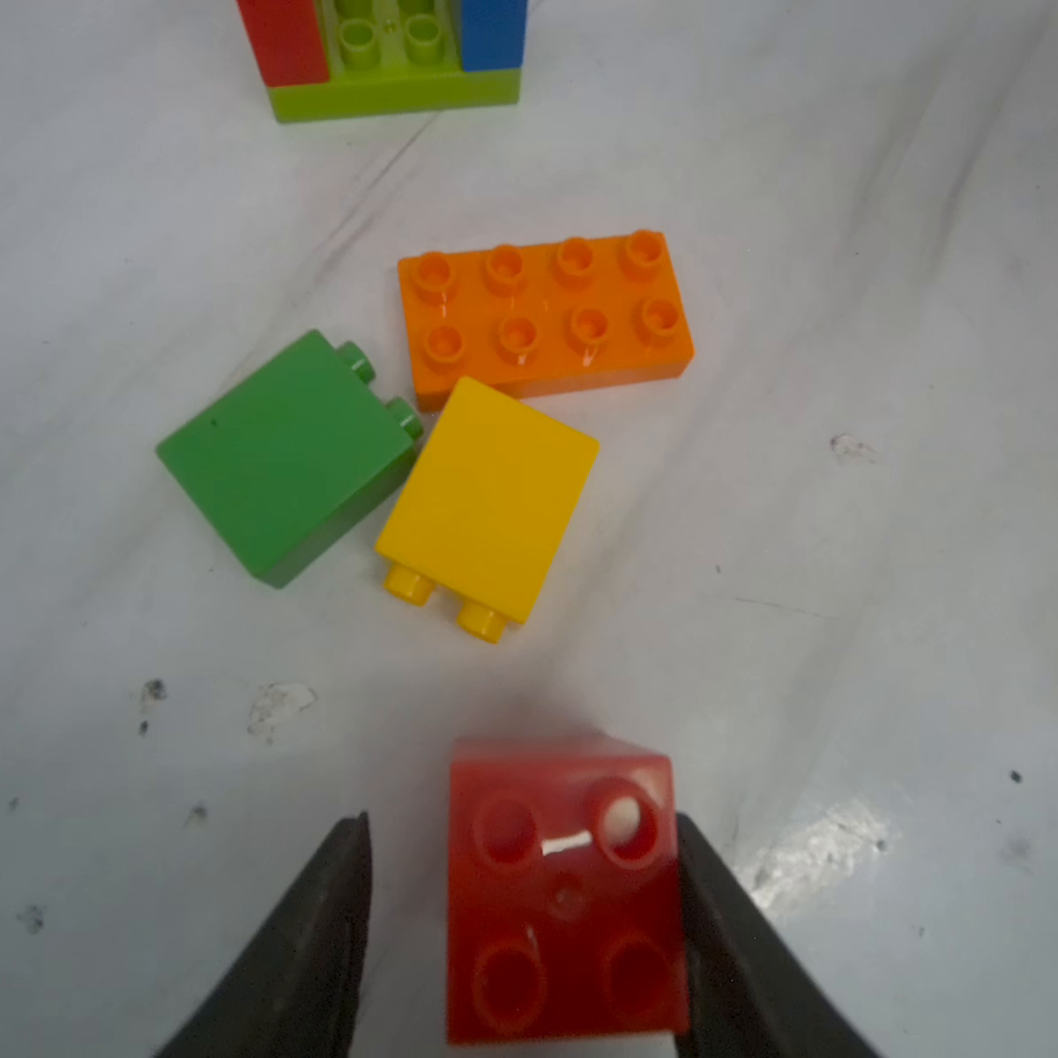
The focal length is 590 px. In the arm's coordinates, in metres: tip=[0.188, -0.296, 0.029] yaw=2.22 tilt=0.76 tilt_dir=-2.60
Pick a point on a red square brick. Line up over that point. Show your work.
Red square brick: pixel (562, 897)
Where the gripper would land: (516, 851)
Gap right in the picture ≈ 0.005 m
Gap up in the picture ≈ -0.002 m
Picture right, in the arm's axes = (cos(yaw), sin(yaw)) = (cos(2.22), sin(2.22)) = (-0.605, 0.797)
Picture up, in the arm's axes = (-sin(yaw), cos(yaw)) = (-0.797, -0.605)
Move = gap right × picture right + gap up × picture up = 0.005 × (-0.605, 0.797) + (-0.002) × (-0.797, -0.605) = (-0.001, 0.005) m
Target = tip + move = (0.188, -0.296) + (-0.001, 0.005) = (0.187, -0.291) m
Length of the move = √((-0.001)² + 0.005²) = 0.005 m
Lined up before moving (within 0.02 m)? 0.005 < 0.02, so yes
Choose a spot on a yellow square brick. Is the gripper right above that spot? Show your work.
Yellow square brick: pixel (489, 499)
Where the gripper would land: (516, 851)
Gap right in the picture ≈ -0.005 m
Gap up in the picture ≈ 0.056 m
Picture right, in the arm's axes = (cos(yaw), sin(yaw)) = (cos(2.22), sin(2.22)) = (-0.605, 0.797)
Picture up, in the arm's axes = (-sin(yaw), cos(yaw)) = (-0.797, -0.605)
Move = gap right × picture right + gap up × picture up = -0.005 × (-0.605, 0.797) + 0.056 × (-0.797, -0.605) = (-0.042, -0.038) m
Target = tip + move = (0.188, -0.296) + (-0.042, -0.038) = (0.146, -0.334) m
Length of the move = √((-0.042)² + (-0.038)²) = 0.057 m
Lined up (within 0.02 m)? 0.057 ≥ 0.02, so no
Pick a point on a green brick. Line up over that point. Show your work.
Green brick: pixel (286, 459)
Where the gripper would land: (516, 851)
Gap right in the picture ≈ -0.043 m
Gap up in the picture ≈ 0.063 m
Picture right, in the arm's axes = (cos(yaw), sin(yaw)) = (cos(2.22), sin(2.22)) = (-0.605, 0.797)
Picture up, in the arm's axes = (-sin(yaw), cos(yaw)) = (-0.797, -0.605)
Move = gap right × picture right + gap up × picture up = -0.043 × (-0.605, 0.797) + 0.063 × (-0.797, -0.605) = (-0.024, -0.072) m
Target = tip + move = (0.188, -0.296) + (-0.024, -0.072) = (0.164, -0.368) m
Length of the move = √((-0.024)² + (-0.072)²) = 0.076 m
Lined up before moving (within 0.02 m)? 0.076 ≥ 0.02, so no
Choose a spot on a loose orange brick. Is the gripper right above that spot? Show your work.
Loose orange brick: pixel (548, 311)
Where the gripper would land: (516, 851)
Gap right in the picture ≈ 0.009 m
Gap up in the picture ≈ 0.099 m
Picture right, in the arm's axes = (cos(yaw), sin(yaw)) = (cos(2.22), sin(2.22)) = (-0.605, 0.797)
Picture up, in the arm's axes = (-sin(yaw), cos(yaw)) = (-0.797, -0.605)
Move = gap right × picture right + gap up × picture up = 0.009 × (-0.605, 0.797) + 0.099 × (-0.797, -0.605) = (-0.084, -0.053) m
Target = tip + move = (0.188, -0.296) + (-0.084, -0.053) = (0.104, -0.349) m
Length of the move = √((-0.084)² + (-0.053)²) = 0.099 m
Lined up (within 0.02 m)? 0.099 ≥ 0.02, so no
